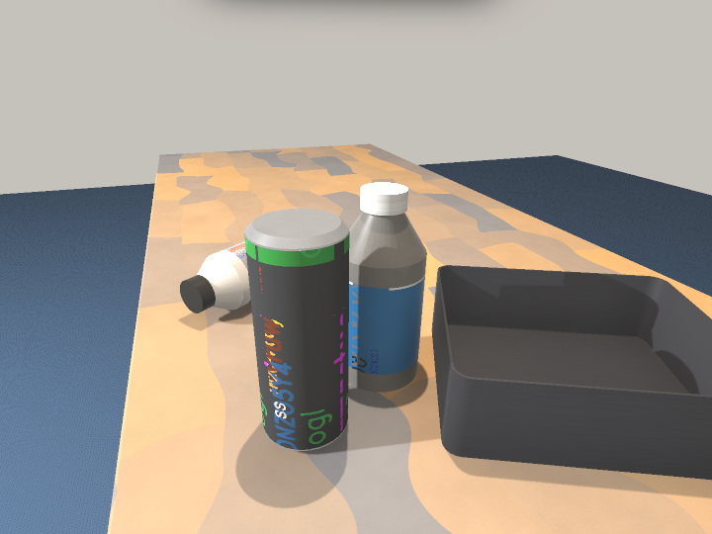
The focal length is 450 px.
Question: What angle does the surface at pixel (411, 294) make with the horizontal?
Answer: ~90 deg

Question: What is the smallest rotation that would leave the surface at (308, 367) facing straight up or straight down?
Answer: ~90 deg

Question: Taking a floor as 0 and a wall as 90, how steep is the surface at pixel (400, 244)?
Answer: ~58 deg

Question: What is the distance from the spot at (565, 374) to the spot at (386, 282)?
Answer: ~0.161 m

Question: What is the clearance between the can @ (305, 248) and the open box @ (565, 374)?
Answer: ~0.058 m

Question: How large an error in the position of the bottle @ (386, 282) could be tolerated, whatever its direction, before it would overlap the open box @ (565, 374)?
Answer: ~0.013 m

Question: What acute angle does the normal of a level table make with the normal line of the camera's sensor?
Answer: ~65 deg

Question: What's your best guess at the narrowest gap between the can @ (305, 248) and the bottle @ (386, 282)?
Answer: ~0.019 m

